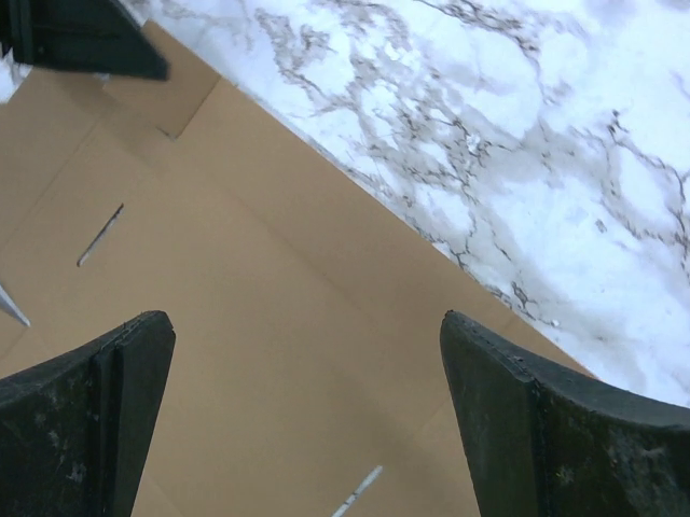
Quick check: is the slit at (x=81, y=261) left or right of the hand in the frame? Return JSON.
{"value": "left"}
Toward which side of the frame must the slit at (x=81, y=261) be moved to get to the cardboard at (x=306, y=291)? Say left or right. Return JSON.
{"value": "right"}
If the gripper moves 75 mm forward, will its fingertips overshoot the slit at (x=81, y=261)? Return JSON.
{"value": false}
